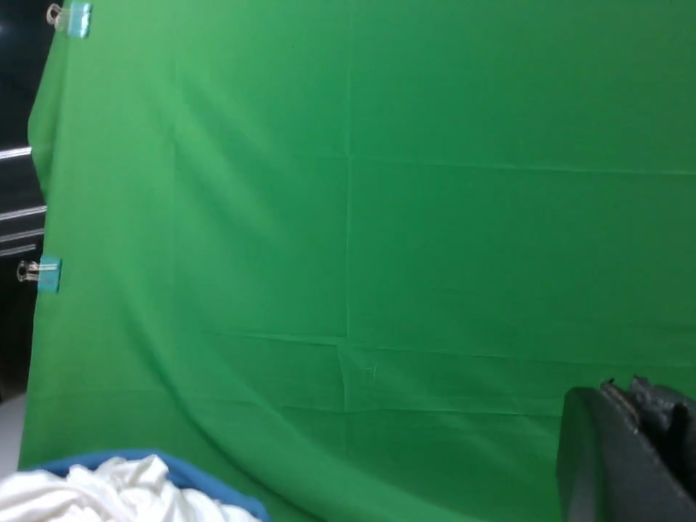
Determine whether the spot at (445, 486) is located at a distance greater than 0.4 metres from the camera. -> Yes
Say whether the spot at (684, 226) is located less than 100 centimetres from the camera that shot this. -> Yes
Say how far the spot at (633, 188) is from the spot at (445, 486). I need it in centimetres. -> 36.6 centimetres
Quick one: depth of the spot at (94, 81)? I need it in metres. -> 0.693 metres
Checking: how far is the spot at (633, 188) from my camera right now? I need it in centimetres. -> 66.5 centimetres
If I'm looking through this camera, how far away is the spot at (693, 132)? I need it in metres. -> 0.661 metres
